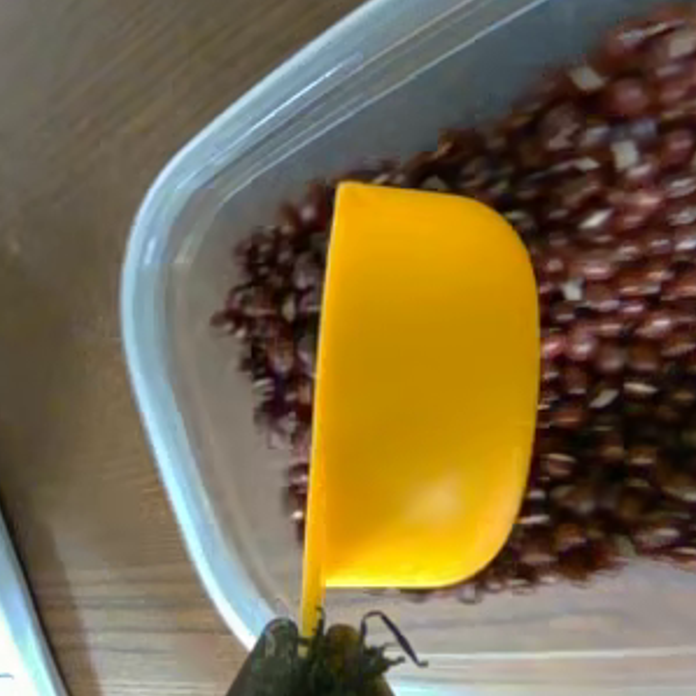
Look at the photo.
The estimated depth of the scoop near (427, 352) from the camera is 9.6 cm.
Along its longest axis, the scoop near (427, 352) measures 5.6 cm.
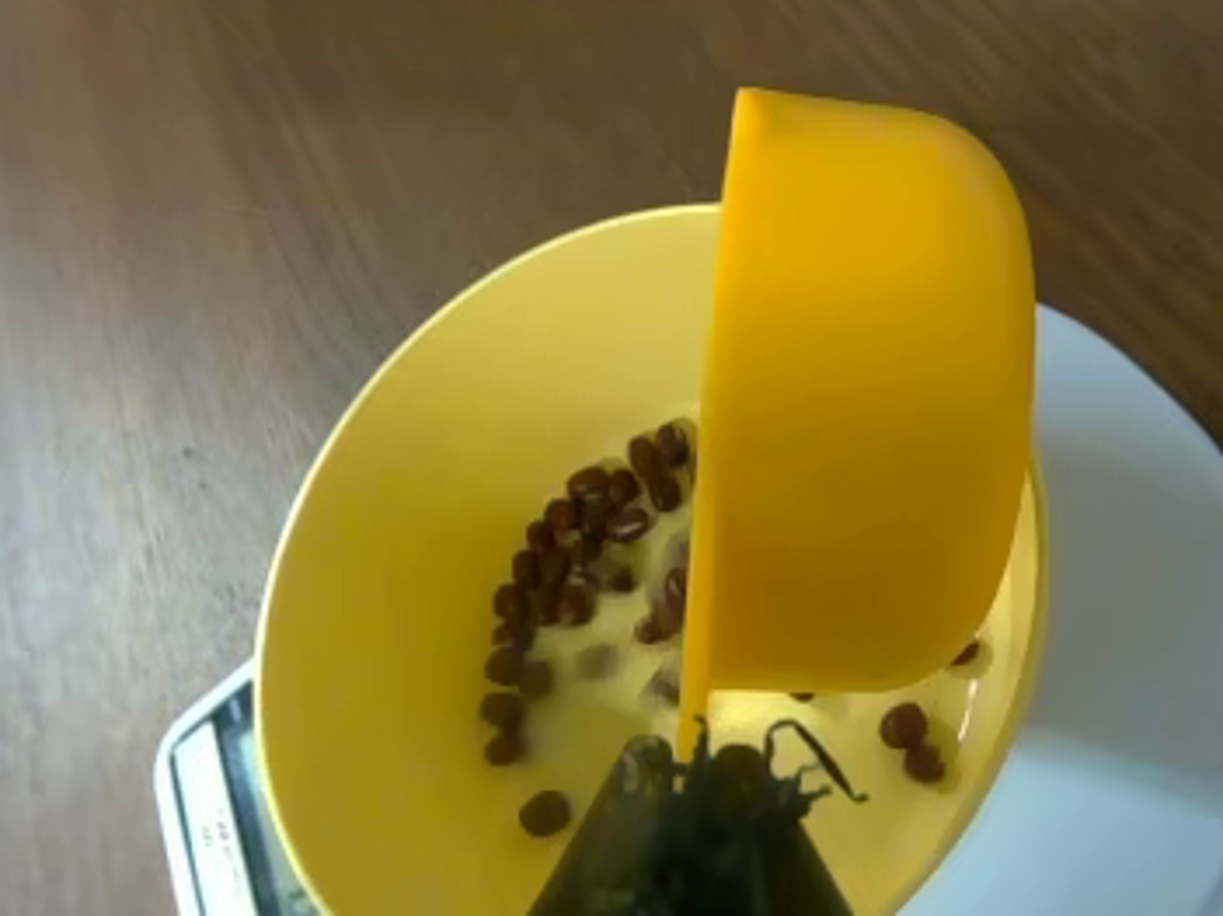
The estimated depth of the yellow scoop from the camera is 9.5 cm.
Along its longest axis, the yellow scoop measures 5.6 cm.
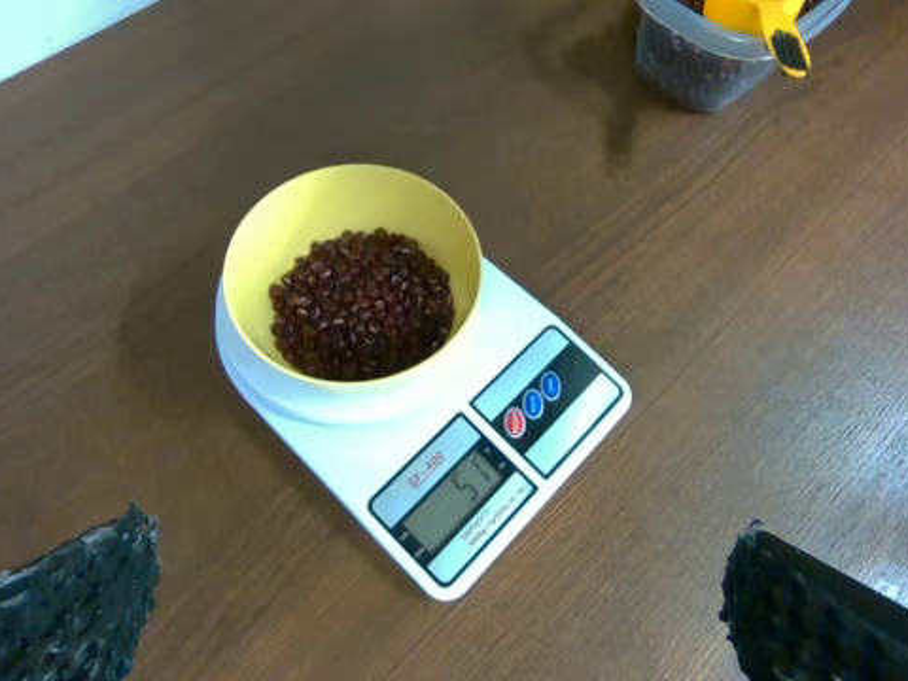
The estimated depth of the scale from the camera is 31.1 cm.
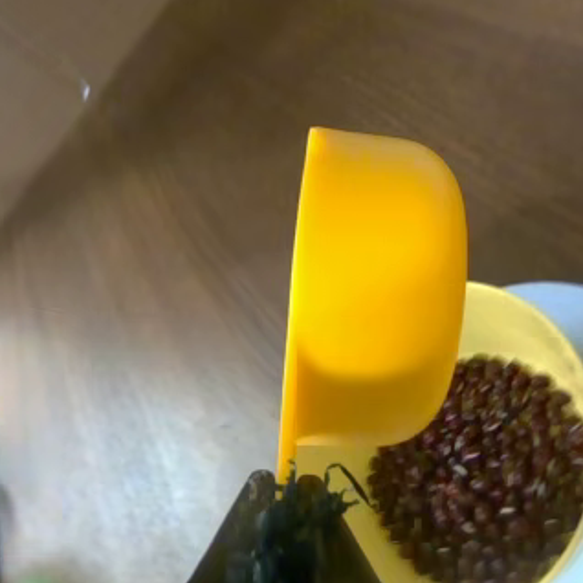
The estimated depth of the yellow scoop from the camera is 9.5 cm.
